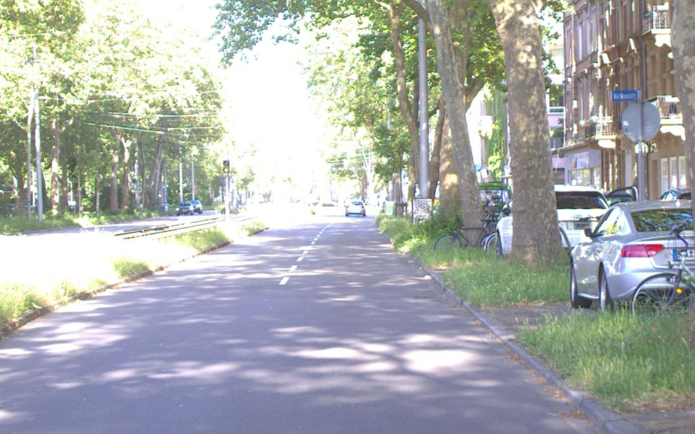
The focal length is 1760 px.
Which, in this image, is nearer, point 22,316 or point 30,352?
point 30,352

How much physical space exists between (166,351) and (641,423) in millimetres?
7225

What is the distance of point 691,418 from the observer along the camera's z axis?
11169 millimetres

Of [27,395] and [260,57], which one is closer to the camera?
[27,395]

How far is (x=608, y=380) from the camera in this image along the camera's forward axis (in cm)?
1241

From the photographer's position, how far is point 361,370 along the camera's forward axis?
15463 mm

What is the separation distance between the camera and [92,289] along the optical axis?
2657cm

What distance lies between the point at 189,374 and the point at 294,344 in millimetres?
3179

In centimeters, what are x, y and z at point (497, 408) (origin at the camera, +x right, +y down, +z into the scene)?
(106, 135, 1242)

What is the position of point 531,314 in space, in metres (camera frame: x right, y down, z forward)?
(2.26, 1.19, 21.58)

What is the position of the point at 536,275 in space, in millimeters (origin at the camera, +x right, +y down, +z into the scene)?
(2786, 858, 25882)

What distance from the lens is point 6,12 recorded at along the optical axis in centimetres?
7525

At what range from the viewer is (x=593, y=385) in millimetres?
13185

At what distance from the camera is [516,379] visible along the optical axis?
1459cm

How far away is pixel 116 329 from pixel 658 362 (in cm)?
898

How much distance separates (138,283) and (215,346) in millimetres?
12430

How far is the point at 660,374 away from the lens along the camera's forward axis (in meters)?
12.2

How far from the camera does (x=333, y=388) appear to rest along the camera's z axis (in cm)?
1398

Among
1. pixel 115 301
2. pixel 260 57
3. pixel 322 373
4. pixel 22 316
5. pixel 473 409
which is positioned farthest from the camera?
pixel 260 57

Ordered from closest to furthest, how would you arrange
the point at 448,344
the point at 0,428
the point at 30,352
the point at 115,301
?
the point at 0,428, the point at 30,352, the point at 448,344, the point at 115,301

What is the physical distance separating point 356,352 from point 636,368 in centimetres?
510

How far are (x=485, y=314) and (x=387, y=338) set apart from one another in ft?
13.0

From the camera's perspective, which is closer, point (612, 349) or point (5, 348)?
point (612, 349)
